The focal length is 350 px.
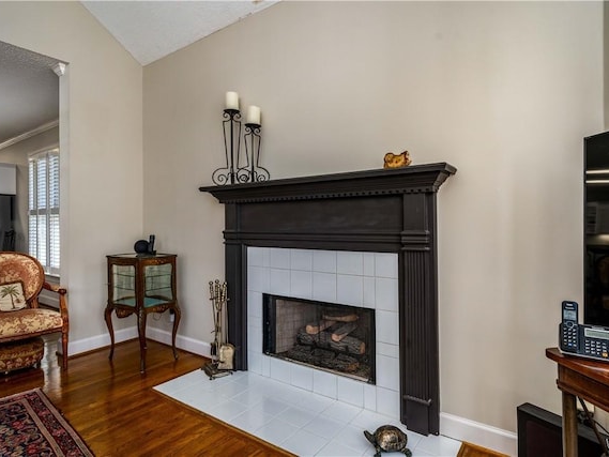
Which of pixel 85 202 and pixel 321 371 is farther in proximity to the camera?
pixel 85 202

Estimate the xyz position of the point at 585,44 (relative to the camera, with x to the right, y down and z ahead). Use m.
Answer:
(1.29, -0.84, 1.57)

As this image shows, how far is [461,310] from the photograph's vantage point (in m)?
1.91

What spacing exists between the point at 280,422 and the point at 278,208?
4.50 ft

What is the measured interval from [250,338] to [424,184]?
5.81ft

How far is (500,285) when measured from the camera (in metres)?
1.80

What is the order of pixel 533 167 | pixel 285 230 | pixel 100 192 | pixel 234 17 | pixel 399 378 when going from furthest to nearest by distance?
pixel 100 192 > pixel 234 17 > pixel 285 230 > pixel 399 378 > pixel 533 167

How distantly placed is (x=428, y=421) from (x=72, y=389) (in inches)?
97.1

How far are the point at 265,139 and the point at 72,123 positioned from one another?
1.94 metres

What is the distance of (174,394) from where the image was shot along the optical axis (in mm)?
2445

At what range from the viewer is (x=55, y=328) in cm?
296

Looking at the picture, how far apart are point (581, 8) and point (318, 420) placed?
99.2 inches

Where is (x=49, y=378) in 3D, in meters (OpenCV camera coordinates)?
(-1.99, 1.17, 2.80)

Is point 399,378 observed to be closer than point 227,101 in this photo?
Yes

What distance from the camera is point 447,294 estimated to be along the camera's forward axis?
1.96m

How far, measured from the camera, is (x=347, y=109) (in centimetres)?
235

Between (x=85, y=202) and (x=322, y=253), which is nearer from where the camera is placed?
(x=322, y=253)

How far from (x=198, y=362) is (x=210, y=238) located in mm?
1080

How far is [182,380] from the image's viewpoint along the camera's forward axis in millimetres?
2670

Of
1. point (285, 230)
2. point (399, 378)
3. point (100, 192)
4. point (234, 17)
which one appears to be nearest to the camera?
point (399, 378)

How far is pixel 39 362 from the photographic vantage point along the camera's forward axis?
2.99 meters

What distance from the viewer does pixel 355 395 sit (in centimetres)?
221

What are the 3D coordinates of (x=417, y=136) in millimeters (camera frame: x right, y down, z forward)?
(674, -545, 2061)
